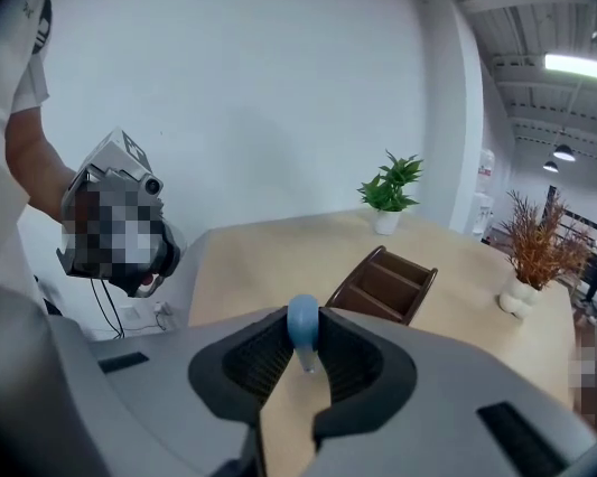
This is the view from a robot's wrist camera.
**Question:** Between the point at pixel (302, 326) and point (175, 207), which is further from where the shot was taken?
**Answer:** point (175, 207)

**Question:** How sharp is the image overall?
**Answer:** Rather soft, with some blur

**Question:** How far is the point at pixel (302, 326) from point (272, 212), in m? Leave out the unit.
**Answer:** 0.657

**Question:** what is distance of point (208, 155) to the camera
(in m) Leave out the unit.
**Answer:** 0.550

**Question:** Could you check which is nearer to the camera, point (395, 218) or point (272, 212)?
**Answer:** point (395, 218)

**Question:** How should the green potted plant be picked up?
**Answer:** Hold it gently by its white pot and keep it upright, without squeezing the leaves.

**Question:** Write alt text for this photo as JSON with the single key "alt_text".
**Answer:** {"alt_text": "A gripper holding a light blue object over a pale table with a brown compartment tray and two potted plants."}

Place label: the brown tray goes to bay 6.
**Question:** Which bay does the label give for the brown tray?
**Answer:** The label says the brown tray goes to bay 6.

